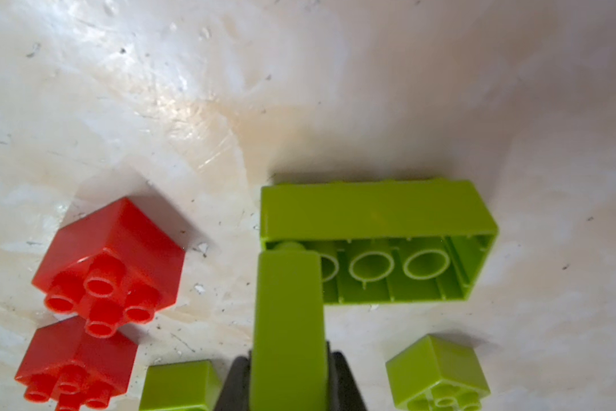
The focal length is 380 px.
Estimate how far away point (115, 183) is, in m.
0.118
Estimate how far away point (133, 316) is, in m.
0.120
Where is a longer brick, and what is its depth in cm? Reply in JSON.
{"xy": [377, 214], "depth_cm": 10.4}
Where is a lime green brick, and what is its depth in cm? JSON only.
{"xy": [288, 303], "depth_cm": 8.5}
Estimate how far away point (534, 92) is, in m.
0.104
